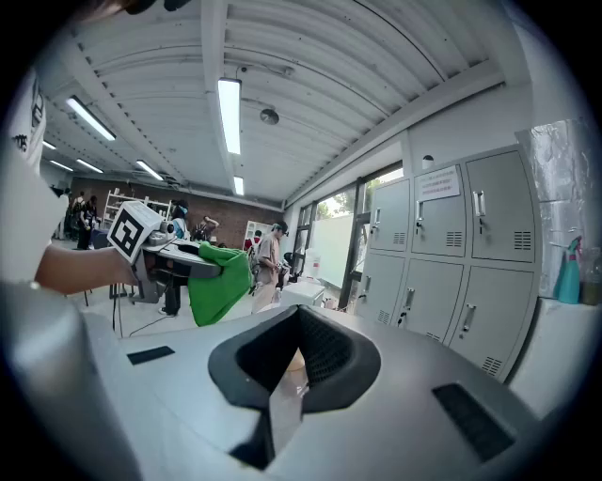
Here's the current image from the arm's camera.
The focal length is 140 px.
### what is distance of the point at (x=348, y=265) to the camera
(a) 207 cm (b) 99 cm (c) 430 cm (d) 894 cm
a

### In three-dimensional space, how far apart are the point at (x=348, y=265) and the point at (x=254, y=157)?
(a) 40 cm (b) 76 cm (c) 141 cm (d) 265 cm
d

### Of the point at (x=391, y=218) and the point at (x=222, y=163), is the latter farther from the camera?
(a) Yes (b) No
a

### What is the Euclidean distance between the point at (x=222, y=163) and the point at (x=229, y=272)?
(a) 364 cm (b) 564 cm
a

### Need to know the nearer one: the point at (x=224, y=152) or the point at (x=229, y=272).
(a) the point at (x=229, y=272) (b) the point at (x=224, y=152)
a

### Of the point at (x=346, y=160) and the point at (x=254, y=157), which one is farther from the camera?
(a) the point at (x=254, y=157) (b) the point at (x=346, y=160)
a

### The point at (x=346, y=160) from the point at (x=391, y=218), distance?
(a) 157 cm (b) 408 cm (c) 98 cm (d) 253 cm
a

